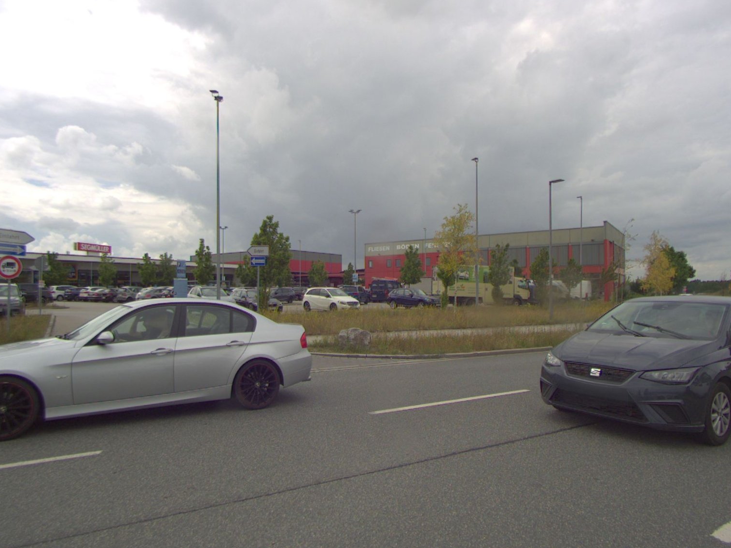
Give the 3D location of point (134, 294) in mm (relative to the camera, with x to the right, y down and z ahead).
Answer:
(-21974, 1842, 43697)

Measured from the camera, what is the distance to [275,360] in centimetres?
623

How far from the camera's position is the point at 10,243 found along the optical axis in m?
12.0

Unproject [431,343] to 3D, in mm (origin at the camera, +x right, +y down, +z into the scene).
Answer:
(1710, 1776, 12690)

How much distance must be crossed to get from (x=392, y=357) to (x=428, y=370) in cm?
210

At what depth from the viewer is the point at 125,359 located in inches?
205

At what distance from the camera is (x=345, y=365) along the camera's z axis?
6.86m

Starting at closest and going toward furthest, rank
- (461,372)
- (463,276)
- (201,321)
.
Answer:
(201,321)
(461,372)
(463,276)

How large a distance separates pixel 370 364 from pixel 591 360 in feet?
17.5

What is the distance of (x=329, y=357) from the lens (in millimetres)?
6827

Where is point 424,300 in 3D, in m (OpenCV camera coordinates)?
(3.66, 1.57, 29.89)

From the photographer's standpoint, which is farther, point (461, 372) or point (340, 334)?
point (461, 372)

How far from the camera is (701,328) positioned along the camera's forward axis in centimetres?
599

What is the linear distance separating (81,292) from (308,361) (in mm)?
51337

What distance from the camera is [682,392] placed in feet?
15.3

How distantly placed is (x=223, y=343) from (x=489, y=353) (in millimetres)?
7781

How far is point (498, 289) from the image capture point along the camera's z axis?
36.3 meters

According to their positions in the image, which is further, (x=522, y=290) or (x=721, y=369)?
(x=522, y=290)

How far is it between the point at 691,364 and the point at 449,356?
6.58m

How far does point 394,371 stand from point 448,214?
15.4 m

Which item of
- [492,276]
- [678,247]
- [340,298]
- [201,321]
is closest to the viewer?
[201,321]

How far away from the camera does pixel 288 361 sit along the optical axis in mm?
6320
